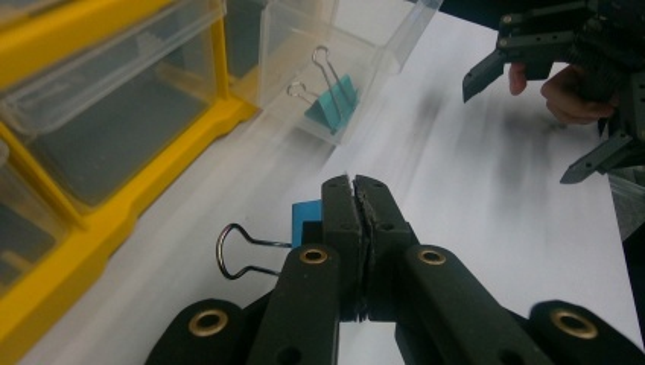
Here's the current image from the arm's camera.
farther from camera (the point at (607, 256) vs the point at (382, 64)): The point at (607, 256).
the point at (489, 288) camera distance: 212 millimeters.
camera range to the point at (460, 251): 225 millimeters.
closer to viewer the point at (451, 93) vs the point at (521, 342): The point at (521, 342).
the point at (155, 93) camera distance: 175 millimeters.
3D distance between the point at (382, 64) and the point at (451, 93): 191 millimeters.
